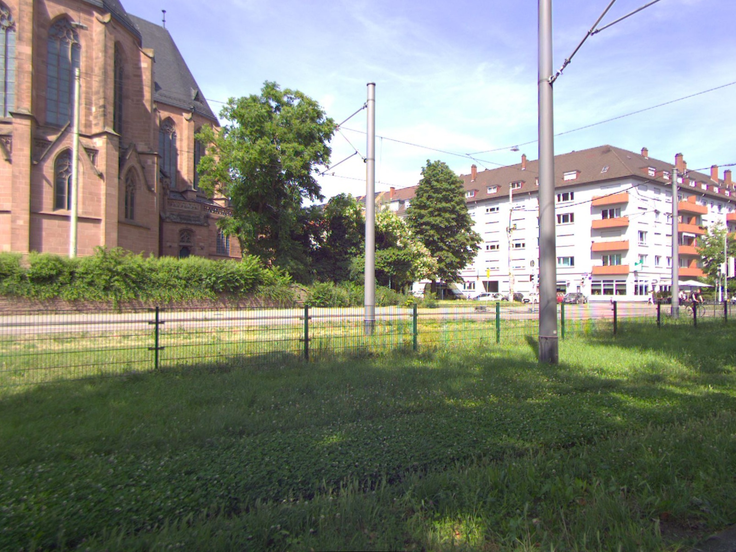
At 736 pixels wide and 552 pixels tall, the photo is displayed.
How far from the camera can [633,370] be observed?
24.3 ft

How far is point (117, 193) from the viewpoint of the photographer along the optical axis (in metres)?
32.3

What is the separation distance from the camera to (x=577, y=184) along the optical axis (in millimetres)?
61457

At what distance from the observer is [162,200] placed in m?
44.1

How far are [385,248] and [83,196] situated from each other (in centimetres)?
2304

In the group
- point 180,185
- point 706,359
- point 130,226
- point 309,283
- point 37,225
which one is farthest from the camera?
point 180,185

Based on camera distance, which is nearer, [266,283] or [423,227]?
[266,283]

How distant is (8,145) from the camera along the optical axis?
27.2 m

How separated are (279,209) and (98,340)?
81.1 feet

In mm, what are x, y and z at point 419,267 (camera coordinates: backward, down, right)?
(-41694, -758, 4705)

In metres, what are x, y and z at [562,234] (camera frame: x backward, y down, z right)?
(-62.84, -5.45, 26.78)

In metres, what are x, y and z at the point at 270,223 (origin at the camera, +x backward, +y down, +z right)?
(-36.70, -4.12, -7.89)

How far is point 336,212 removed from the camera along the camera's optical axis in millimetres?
40754

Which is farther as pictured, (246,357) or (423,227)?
(423,227)

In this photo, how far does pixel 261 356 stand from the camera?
9072 millimetres

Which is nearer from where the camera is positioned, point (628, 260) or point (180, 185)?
point (180, 185)

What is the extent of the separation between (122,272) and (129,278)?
617 mm

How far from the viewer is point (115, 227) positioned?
105ft

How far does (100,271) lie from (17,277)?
3730 millimetres

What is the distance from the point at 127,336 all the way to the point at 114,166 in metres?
23.0

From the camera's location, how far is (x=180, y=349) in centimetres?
1005

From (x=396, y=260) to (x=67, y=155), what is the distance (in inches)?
1010

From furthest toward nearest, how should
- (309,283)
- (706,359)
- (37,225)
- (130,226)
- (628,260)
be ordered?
(628,260) → (309,283) → (130,226) → (37,225) → (706,359)
